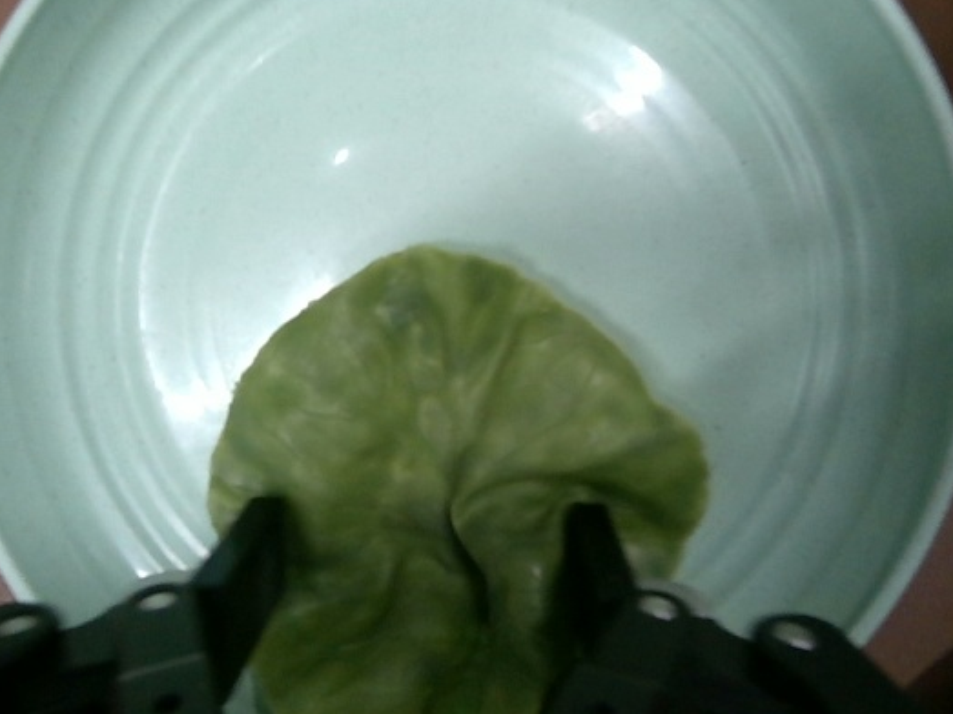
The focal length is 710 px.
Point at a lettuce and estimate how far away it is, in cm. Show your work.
Pixel: (447, 390)
Edges: (257, 680), (595, 325)
Size in pixels = √((595 - 257)² + (680 - 325)²) = 490 px
Actual size ≈ 9.6 cm
Distance from the camera = focal length · actual size / size in pixels = 710 · 9.6 / 490 = 13.9 cm
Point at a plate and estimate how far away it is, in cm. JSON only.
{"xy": [432, 62], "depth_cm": 17.2}
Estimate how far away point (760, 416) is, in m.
0.160
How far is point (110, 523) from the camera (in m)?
0.141
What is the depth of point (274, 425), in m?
0.142
